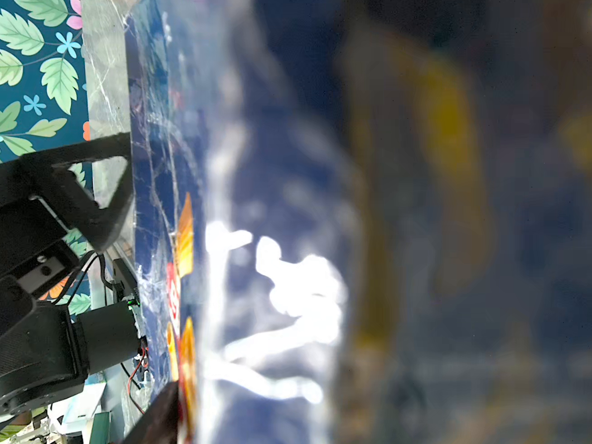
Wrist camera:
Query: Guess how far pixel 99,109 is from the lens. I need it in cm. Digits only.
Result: 37.9
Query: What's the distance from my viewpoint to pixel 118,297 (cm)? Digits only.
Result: 39.3
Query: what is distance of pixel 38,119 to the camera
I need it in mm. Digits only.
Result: 445
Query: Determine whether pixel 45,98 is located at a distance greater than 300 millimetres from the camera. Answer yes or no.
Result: Yes.
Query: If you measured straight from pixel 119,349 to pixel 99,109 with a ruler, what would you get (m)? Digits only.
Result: 0.287
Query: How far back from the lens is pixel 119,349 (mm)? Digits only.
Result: 331
